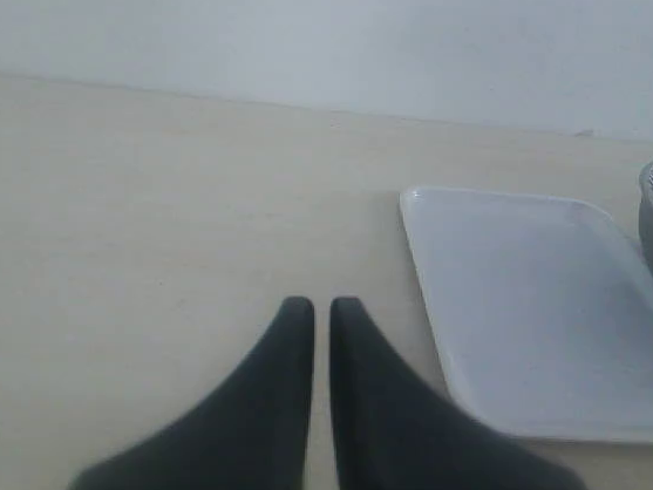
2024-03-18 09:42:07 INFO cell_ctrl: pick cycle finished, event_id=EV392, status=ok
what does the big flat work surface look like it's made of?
It looks like light-coloured wood, possibly plywood.
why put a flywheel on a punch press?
It stores energy between strokes so a smaller motor can deliver the short, high-force punch.
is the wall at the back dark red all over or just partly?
The wall isn't dark red, it's a pale bluish white.
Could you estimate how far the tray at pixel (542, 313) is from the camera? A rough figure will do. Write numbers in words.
Forty-one centimetres
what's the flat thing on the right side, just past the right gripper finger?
It's a shallow, empty white tray with rounded corners.
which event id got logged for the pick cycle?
EV392
